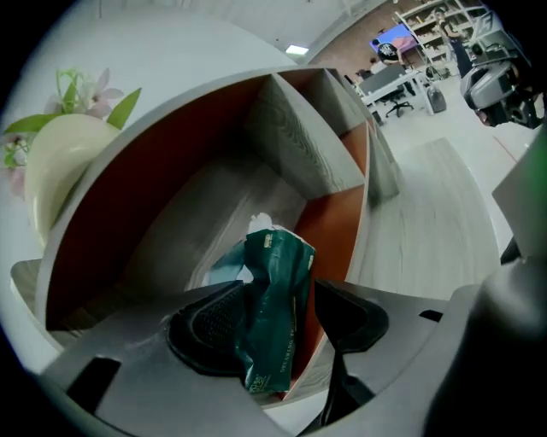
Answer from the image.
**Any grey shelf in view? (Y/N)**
Y

